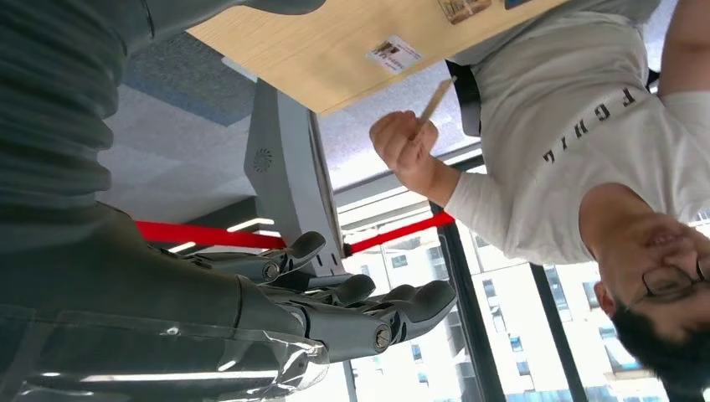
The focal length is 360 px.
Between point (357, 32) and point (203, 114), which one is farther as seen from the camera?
point (203, 114)

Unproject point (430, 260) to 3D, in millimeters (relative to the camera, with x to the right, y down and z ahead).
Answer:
(749, 525, 3500)

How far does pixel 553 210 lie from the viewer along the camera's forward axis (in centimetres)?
67.9

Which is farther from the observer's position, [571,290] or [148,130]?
[571,290]

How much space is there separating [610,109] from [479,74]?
26.1 cm

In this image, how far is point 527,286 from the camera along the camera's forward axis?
9.930 ft

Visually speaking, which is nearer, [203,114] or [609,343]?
[203,114]

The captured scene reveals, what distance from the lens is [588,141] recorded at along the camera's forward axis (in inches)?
25.62

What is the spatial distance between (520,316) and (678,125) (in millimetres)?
2748

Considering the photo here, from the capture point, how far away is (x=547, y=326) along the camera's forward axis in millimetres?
2903

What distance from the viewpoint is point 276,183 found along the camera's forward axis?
1.253 metres

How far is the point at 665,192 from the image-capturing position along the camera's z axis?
2.001 feet

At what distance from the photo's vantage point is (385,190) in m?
3.278

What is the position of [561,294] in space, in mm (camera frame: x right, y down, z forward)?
(1689, 719, 2908)

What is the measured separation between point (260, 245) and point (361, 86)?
28.92 inches

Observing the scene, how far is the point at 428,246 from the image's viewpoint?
139.40 inches

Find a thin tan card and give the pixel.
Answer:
(437,99)

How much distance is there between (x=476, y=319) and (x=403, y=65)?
116.01 inches
